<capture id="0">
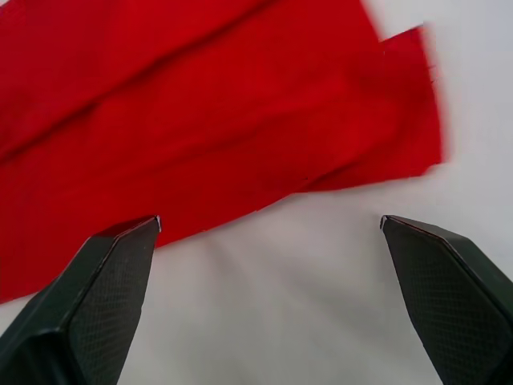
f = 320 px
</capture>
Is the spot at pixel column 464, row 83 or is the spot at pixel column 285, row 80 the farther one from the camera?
The spot at pixel column 285, row 80.
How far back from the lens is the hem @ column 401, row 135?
~0.106 m.
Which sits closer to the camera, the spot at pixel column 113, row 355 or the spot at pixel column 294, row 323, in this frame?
The spot at pixel column 113, row 355.
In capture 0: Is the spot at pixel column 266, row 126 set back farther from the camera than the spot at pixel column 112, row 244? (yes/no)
Yes.
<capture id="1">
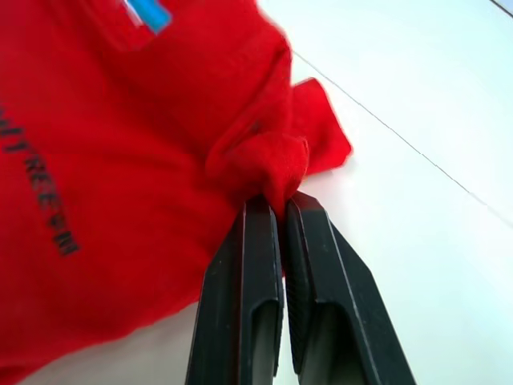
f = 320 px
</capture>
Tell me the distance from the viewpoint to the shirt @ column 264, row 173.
~0.081 m.
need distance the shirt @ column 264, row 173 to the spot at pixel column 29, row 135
~0.101 m.
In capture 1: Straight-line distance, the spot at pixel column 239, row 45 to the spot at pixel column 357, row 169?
~0.095 m.
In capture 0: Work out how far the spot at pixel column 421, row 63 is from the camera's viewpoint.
~0.103 m.
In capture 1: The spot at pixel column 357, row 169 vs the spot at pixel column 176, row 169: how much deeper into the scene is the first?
~0.058 m.
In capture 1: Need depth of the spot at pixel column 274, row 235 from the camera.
~0.069 m.
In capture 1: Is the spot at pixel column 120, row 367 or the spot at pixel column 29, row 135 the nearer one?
The spot at pixel column 120, row 367.
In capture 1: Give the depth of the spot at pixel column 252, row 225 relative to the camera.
~0.071 m.
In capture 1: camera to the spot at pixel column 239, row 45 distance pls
~0.110 m.
